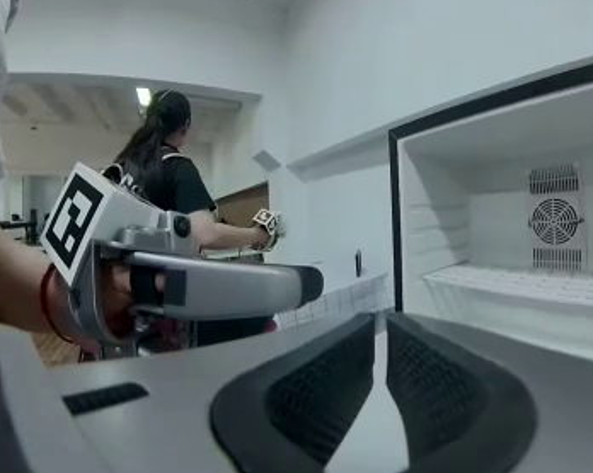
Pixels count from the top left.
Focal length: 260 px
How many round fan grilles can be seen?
There is one round fan grille.
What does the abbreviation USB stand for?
Universal Serial Bus
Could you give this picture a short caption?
Gripper beside an open fridge
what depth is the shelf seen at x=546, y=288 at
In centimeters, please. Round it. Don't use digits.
twenty-five centimetres
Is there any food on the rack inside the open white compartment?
No, the part of the rack in view is empty.
